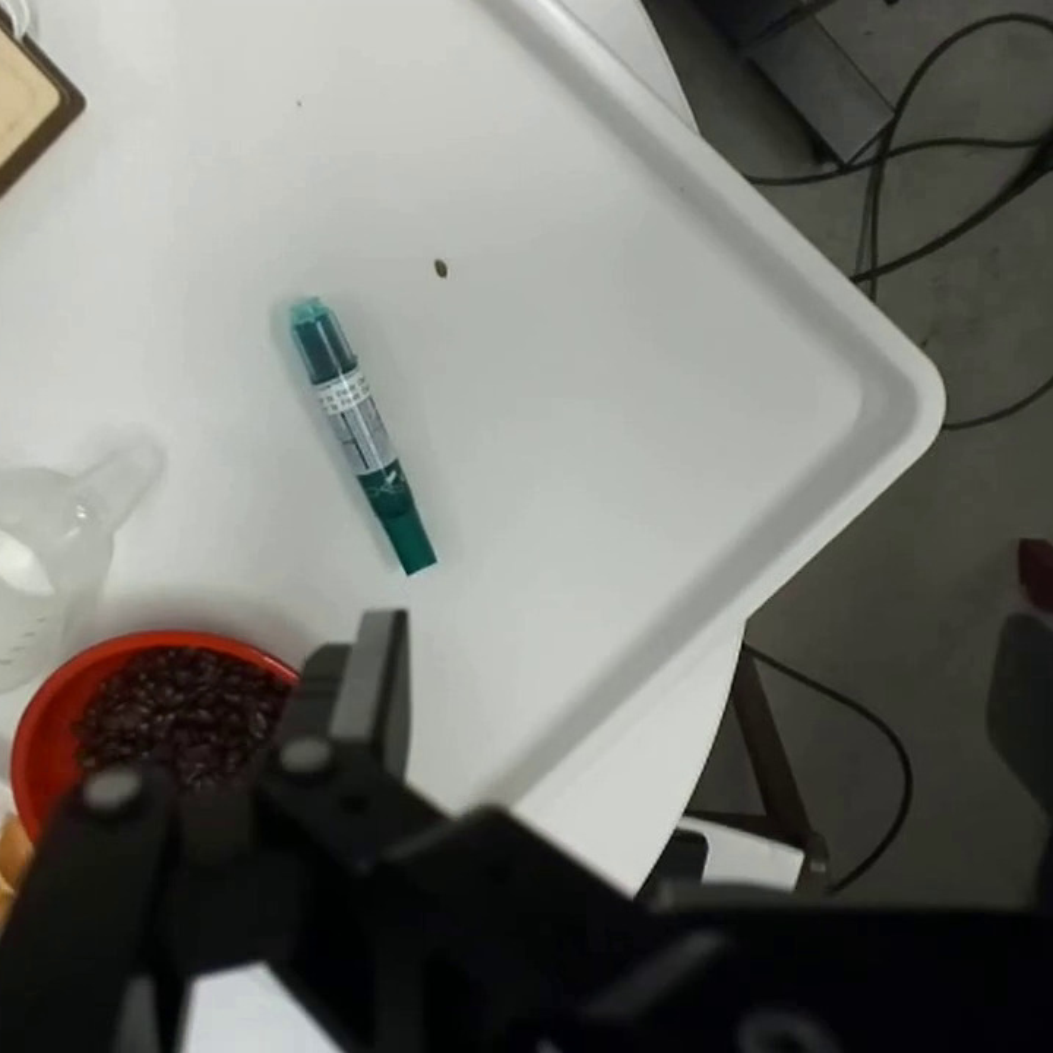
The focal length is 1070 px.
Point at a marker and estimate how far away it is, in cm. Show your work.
Pixel: (340, 385)
Endpoints: (302, 302), (422, 567)
Size in pixels = sqrt((422 - 302)**2 + (567 - 302)**2) = 291 px
Physical size ~ 12.8 cm
Depth = focal length * physical size / size in pixels = 1070 * 12.8 / 291 = 47.1 cm
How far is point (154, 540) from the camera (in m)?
0.507
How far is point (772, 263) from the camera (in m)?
0.454
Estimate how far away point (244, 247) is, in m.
0.468
